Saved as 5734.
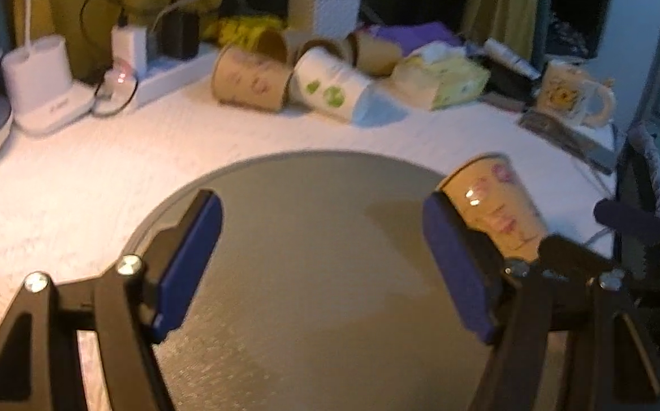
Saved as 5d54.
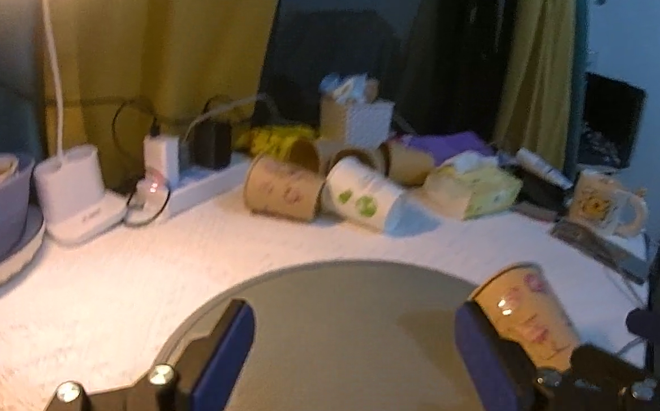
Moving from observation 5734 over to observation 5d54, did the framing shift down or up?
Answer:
up
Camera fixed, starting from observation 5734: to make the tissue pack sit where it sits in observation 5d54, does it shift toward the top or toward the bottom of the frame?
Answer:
toward the bottom
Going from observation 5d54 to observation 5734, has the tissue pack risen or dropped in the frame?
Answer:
risen
